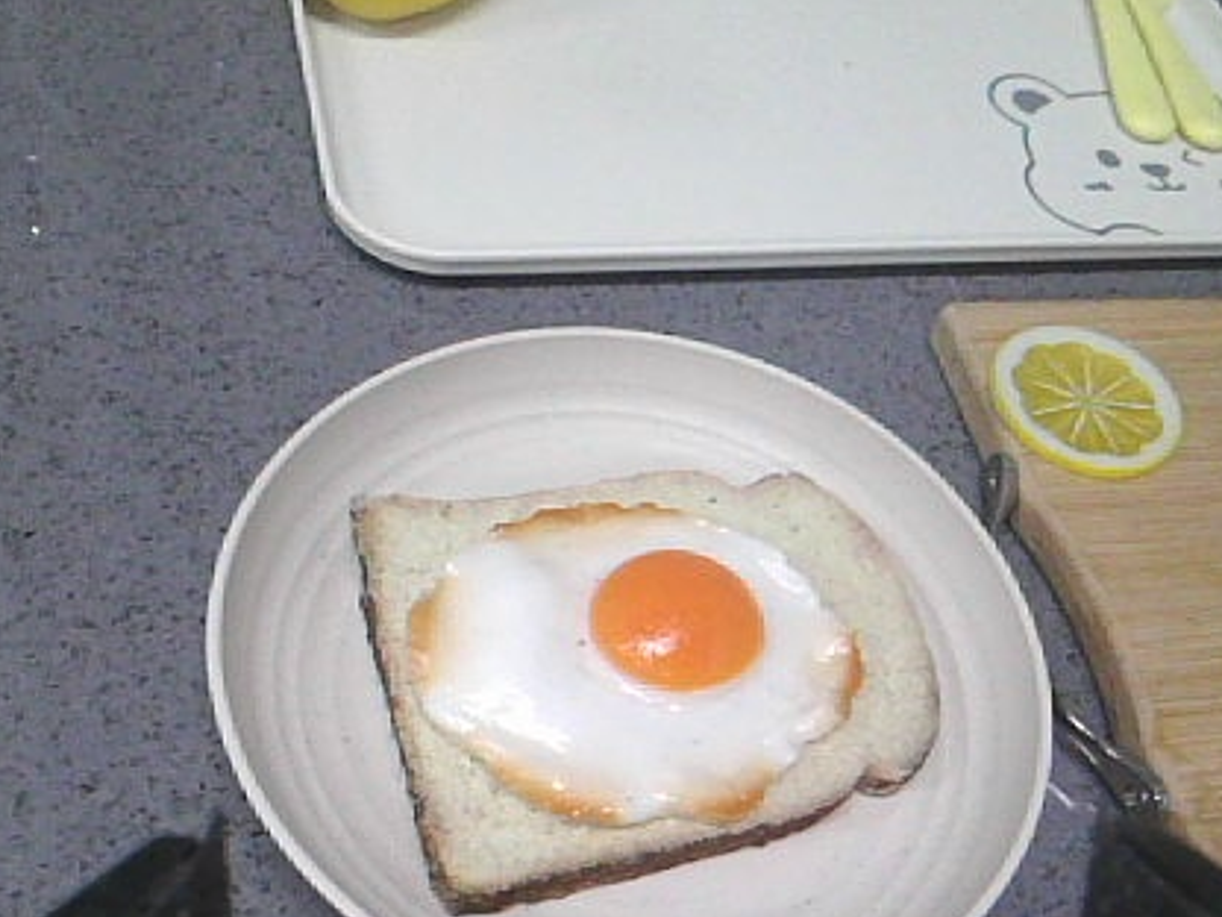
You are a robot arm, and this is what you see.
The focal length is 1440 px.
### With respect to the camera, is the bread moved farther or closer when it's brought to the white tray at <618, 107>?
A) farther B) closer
A

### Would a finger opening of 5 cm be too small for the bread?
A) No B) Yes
B

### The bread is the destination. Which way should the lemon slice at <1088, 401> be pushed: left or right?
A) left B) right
A

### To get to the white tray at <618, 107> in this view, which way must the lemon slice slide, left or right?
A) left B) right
A

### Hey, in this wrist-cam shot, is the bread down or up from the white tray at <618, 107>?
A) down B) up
A

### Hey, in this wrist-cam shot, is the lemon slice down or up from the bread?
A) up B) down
A

